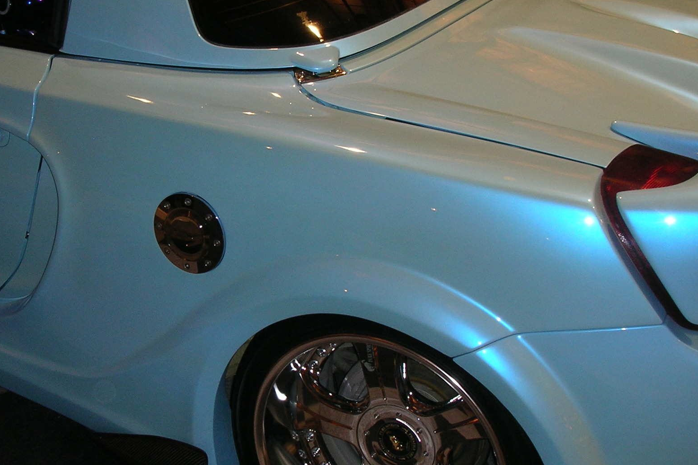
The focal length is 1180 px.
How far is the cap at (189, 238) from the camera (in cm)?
214.9
